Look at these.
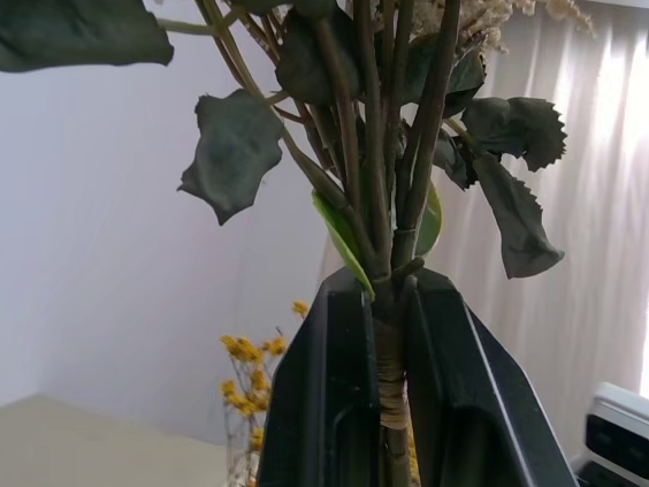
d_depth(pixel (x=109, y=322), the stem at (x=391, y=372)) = 750 millimetres
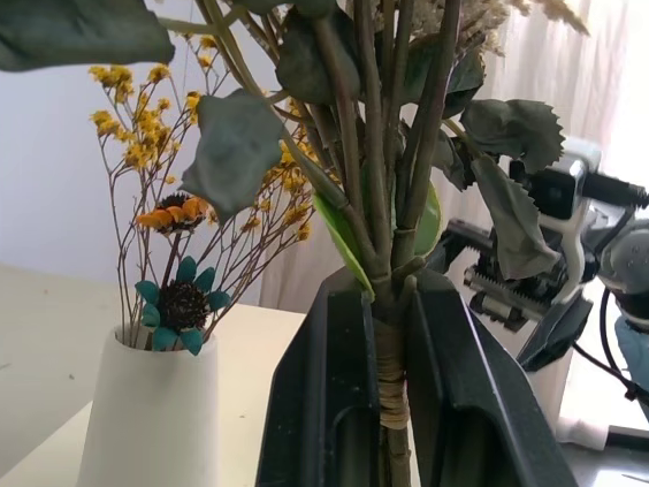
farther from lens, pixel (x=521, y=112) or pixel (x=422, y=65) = Pixel (x=521, y=112)
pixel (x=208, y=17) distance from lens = 90 millimetres
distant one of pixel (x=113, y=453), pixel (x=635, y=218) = Pixel (x=635, y=218)
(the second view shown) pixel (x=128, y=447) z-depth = 233 millimetres
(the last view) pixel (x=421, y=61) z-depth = 86 millimetres
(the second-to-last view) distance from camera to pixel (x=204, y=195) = 85 millimetres
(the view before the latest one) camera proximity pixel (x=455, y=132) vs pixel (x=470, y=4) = Pixel (x=470, y=4)
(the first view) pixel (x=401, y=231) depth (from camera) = 93 millimetres
